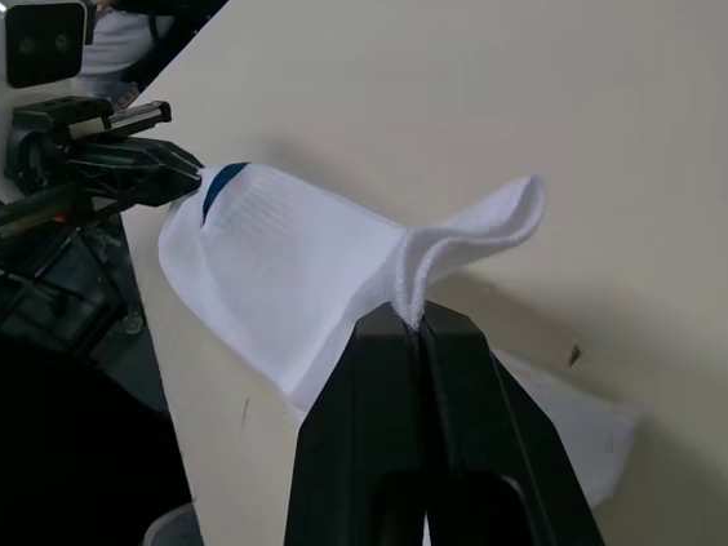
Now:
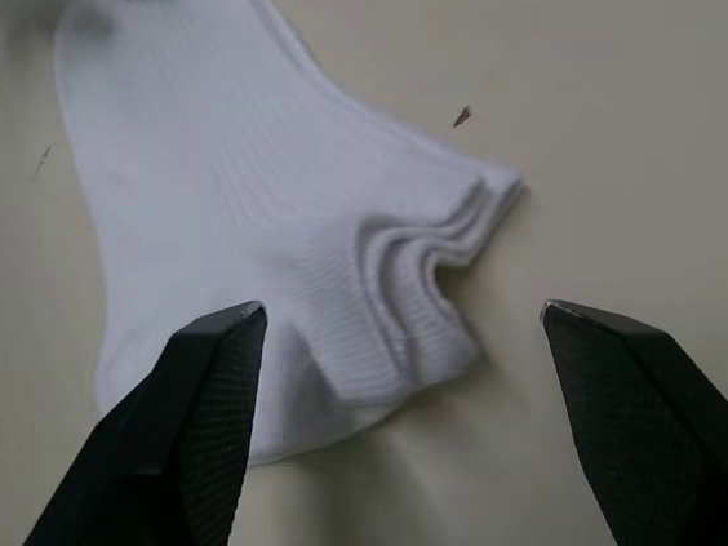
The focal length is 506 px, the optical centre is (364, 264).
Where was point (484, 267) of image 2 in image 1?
[625, 497]
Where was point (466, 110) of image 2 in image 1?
[577, 348]
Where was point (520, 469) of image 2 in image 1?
out of view
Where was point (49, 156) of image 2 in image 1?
[254, 407]
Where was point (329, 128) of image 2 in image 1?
hidden
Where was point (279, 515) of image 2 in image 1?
out of view
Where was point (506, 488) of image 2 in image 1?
out of view
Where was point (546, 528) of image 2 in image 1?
out of view
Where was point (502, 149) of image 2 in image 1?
[614, 383]
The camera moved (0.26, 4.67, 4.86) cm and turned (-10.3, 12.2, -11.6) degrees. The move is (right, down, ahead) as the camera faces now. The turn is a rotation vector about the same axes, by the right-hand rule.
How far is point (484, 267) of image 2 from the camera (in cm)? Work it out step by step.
Match in image 1: (625, 497)
Lens distortion: small
Corrected for the turn = (625, 497) rotated by (10.3, -12.2, 11.6) degrees = (453, 413)
Shift in y = 413 - 267 = 146 px
Pixels from centre = 413 - 264 = 149 px
Depth = (focal length * move down - pixels from centre * move ahead) / shift = (506 * 4.67 - 149 * 4.86) / 146 = (2363.02 - 724.14) / 146 = 1638.88 / 146 = 11.2 cm
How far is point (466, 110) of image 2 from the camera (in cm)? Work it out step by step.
Match in image 1: (577, 348)
Lens distortion: small
Corrected for the turn = (577, 348) rotated by (10.3, -12.2, 11.6) degrees = (446, 282)
Shift in y = 282 - 110 = 172 px
Pixels from centre = 282 - 264 = 18 px
Depth = (focal length * move down - pixels from centre * move ahead) / shift = (506 * 4.67 - 18 * 4.86) / 172 = (2363.02 - 87.48) / 172 = 2275.54 / 172 = 13.2 cm
